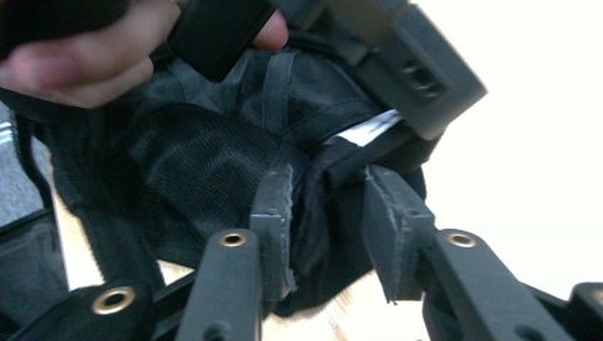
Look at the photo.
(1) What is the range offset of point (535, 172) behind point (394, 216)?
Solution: 0.091 meters
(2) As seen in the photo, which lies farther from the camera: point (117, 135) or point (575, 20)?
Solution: point (575, 20)
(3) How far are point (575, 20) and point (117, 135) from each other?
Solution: 0.368 meters
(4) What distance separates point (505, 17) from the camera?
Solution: 0.269 meters
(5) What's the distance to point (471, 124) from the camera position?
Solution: 0.189 meters
